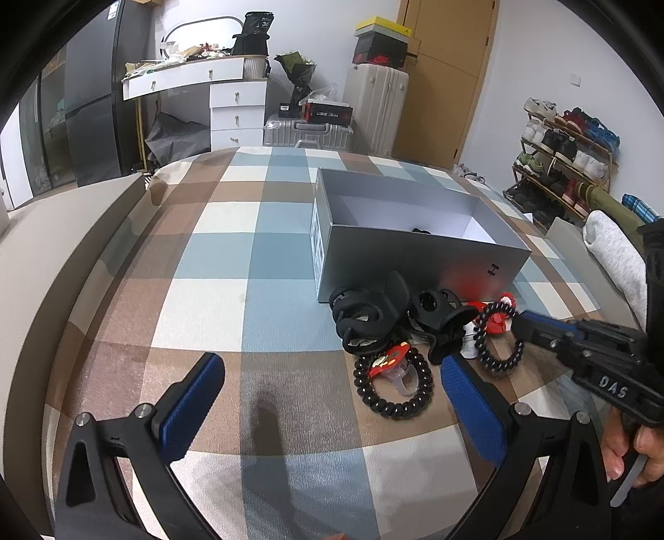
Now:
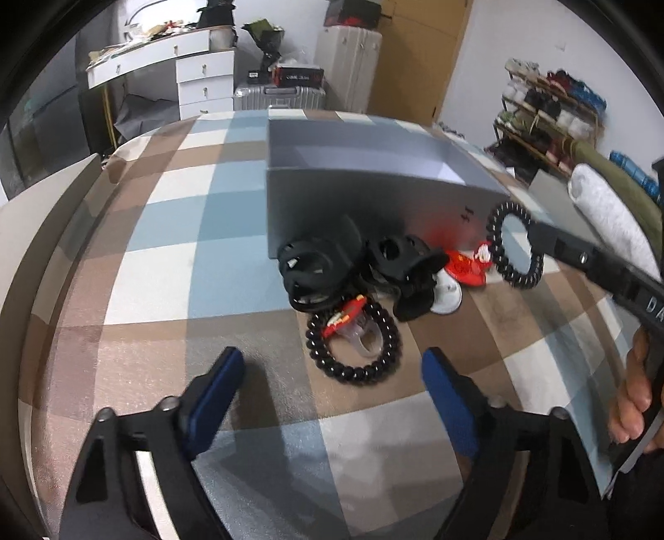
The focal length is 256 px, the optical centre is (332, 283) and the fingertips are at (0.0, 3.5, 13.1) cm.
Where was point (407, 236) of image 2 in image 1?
[441, 290]
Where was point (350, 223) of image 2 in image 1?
[399, 279]
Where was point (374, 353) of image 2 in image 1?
[412, 392]
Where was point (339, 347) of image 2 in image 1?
[382, 386]
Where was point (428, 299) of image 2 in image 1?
[457, 346]
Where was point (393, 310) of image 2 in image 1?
[428, 355]
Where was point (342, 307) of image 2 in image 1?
[386, 351]
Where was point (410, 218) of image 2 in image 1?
[443, 272]
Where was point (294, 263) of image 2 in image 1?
[346, 310]
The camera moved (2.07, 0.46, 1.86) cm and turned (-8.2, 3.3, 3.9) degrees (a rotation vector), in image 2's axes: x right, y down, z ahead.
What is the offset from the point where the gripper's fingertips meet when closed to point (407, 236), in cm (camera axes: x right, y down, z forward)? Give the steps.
Match in image 1: (441, 290)
Lens distortion: too large to triangulate
Estimated depth ≈ 15.4 cm
Right of the camera ≈ 4.7 cm
Down from the camera ≈ -2.9 cm
Offset = (right, down, depth) - fingertips = (4.7, -2.9, 15.4) - (0.0, 3.5, 13.1) = (4.7, -6.4, 2.3) cm
Would the fingertips close on that exact spot? no
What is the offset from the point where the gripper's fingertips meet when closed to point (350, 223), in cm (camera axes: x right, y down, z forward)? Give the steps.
Match in image 1: (399, 279)
Lens distortion: small
With the camera's turn undone = (399, 279) rotated by (8.2, -3.3, -3.9) degrees = (383, 238)
Parallax in x = 383 - 350 = 33 px
Pixels from centre = 383 - 332 = 51 px
Depth = (focal length · move right - pixels from centre · move ahead) / parallax = (256 · 2.07 - 51 · 1.86) / 33 = (529.92 - 94.86) / 33 = 435.06 / 33 = 13.2 cm
Right of the camera = (x - centre x) · depth / focal length = (350 - 332) · 13.2 / 256 = 0.9 cm
Down from the camera = (y - centre y) · depth / focal length = (223 - 283) · 13.2 / 256 = -3.1 cm
Offset = (right, down, depth) - fingertips = (0.9, -3.1, 13.2) - (0.0, 3.5, 13.1) = (0.9, -6.6, 0.1) cm
Would the fingertips close on that exact spot? no
